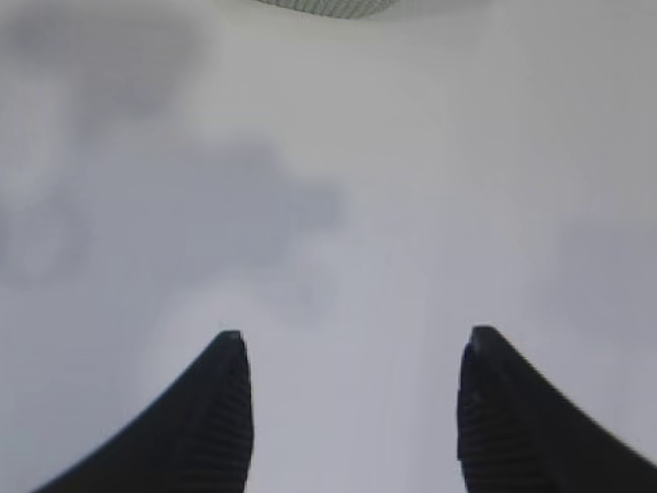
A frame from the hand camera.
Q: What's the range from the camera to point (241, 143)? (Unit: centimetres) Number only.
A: 34.6
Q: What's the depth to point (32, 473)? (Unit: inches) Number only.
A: 12.0
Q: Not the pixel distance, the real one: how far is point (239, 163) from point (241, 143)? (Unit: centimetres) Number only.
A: 1.1
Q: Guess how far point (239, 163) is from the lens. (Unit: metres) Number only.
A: 0.344
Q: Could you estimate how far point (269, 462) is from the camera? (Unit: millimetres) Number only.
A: 322
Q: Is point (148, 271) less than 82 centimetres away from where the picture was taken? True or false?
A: True.
